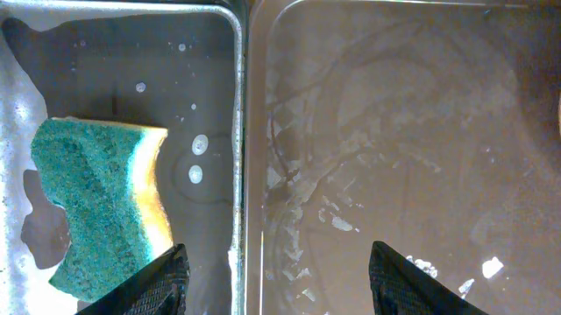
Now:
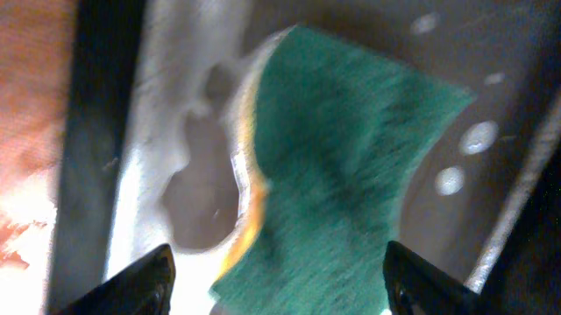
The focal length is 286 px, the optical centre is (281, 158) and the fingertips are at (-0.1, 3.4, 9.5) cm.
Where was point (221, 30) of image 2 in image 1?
[32, 124]
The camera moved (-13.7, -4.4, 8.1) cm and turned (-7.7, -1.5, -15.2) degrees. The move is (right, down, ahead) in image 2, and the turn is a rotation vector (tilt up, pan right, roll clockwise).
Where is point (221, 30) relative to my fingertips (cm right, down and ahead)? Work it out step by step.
Match in image 1: (32, 124)
Lens distortion: small
Corrected for the turn = (32, 124) rotated by (7.7, 1.5, 15.2) degrees = (58, 21)
Shift in x = 58 - 221 = -163 px
Pixels from centre = 58 - 281 = -223 px
Depth = (focal length * move right - pixels from centre * move ahead) / shift = (286 * (-13.7) - (-223) * 8.1) / (-163) = (-3918.2 - (-1806.3)) / (-163) = -2111.9 / (-163) = 13.0 cm
Right of the camera = (x - centre x) * depth / focal length = (221 - 281) * 13.0 / 286 = -2.7 cm
Down from the camera = (y - centre y) * depth / focal length = (30 - 158) * 13.0 / 286 = -5.8 cm
From the fingertips = (right, down, depth) - fingertips = (-2.7, -5.8, 13.0) - (-0.1, 3.4, 9.5) = (-2.6, -9.2, 3.5) cm
Would the fingertips close on that exact spot? no
